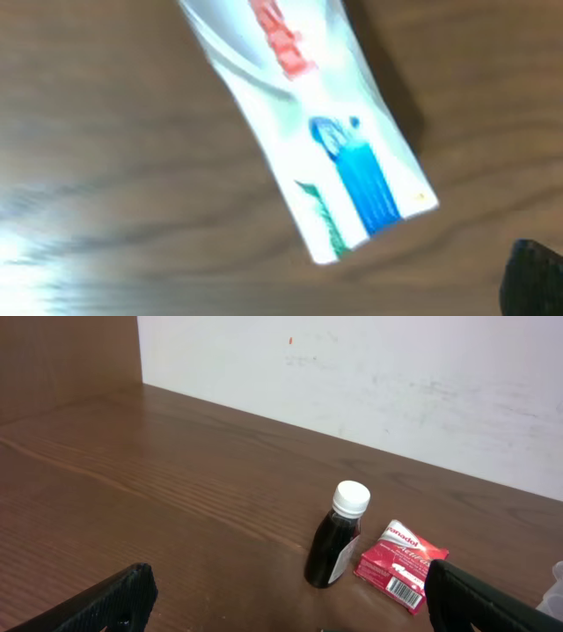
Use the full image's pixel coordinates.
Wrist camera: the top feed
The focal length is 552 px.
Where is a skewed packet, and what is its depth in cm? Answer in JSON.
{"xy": [297, 79], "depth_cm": 18.7}
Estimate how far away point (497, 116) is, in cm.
22.8
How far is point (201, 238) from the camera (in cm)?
22.3
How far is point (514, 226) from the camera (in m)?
0.23
